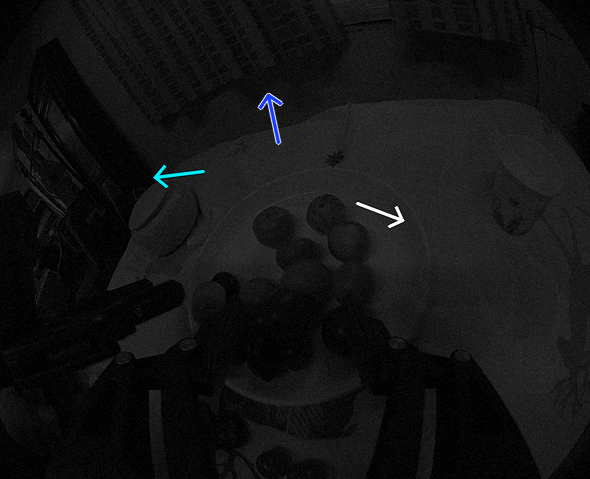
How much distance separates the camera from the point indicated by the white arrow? About 0.200 metres.
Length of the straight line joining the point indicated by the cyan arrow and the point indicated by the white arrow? About 1.522 metres.
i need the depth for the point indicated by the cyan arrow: About 1.268 metres.
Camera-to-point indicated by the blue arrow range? About 0.776 metres.
